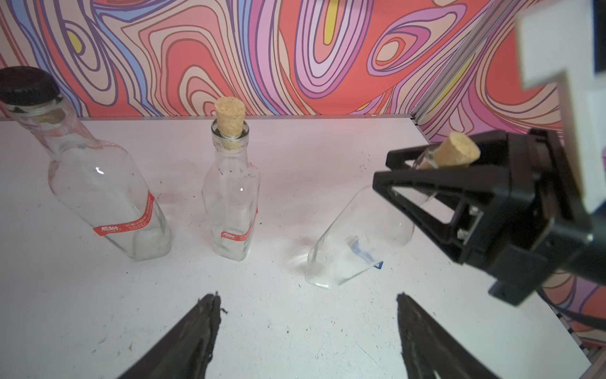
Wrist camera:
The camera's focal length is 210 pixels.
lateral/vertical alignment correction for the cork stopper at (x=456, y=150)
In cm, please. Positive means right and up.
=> [+9.9, +4.5]
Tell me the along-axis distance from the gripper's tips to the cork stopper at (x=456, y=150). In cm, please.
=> 7.0
